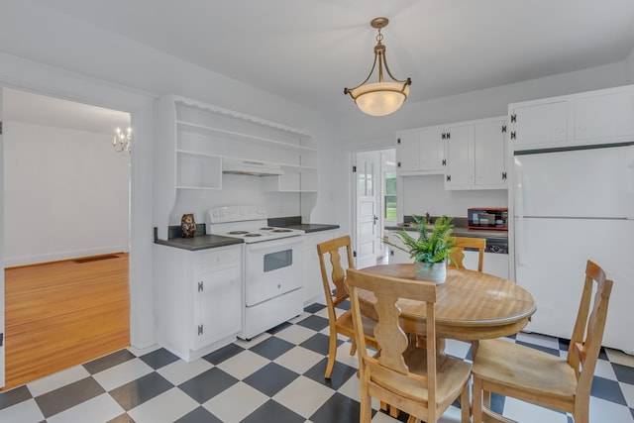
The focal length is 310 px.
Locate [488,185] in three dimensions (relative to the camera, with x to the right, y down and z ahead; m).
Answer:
(1.87, -0.28, 3.40)

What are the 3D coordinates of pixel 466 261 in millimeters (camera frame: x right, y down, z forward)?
(1557, 517, 3262)

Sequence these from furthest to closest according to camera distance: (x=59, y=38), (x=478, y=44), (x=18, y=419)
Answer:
(x=478, y=44) → (x=59, y=38) → (x=18, y=419)

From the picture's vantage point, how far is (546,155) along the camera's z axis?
277cm

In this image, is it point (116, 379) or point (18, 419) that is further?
point (116, 379)

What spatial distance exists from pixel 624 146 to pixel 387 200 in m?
4.70

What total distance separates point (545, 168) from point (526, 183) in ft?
0.61

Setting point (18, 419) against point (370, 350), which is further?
point (370, 350)

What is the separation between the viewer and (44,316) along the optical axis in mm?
3293

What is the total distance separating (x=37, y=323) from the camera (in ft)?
10.2

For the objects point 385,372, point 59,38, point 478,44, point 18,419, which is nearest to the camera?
point 385,372

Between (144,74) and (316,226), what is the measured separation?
2364 millimetres

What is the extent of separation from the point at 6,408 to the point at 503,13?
4.08 meters

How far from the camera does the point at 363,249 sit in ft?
16.6

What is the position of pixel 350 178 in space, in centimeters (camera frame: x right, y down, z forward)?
(51, -50, 477)

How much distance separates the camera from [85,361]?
2.44 m

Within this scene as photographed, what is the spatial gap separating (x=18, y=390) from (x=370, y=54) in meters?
3.63

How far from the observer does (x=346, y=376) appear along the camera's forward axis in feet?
7.27

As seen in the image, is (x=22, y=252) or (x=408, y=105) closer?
(x=408, y=105)

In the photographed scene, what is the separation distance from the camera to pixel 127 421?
1.79 meters

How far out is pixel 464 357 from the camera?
2498 millimetres

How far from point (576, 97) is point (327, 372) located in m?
3.07

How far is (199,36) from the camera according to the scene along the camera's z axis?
2.46 m
